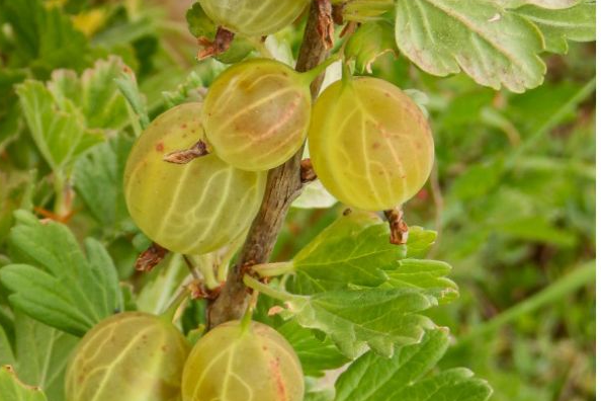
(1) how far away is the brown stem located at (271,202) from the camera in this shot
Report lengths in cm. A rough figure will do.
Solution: approx. 21 centimeters
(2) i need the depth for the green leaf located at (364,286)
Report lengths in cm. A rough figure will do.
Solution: approx. 21 centimeters
